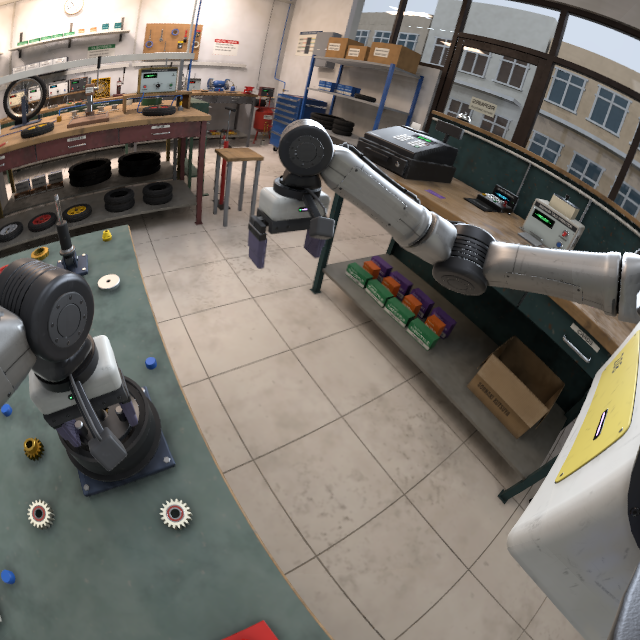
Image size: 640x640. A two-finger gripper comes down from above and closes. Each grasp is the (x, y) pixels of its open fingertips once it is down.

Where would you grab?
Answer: [[158, 529], [194, 501]]

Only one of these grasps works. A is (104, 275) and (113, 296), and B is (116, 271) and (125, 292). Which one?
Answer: A

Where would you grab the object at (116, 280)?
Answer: [[94, 290], [124, 281]]

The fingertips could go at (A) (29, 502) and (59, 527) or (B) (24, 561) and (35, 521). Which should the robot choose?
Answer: A

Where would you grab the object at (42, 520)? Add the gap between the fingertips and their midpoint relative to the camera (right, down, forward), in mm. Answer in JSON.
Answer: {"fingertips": [[36, 535], [50, 496]], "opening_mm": 61, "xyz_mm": [-358, 254, 252]}

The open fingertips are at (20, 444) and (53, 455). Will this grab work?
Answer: Yes

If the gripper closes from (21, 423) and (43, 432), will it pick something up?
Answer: No

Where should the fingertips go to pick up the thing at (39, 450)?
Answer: [[15, 453], [56, 447]]

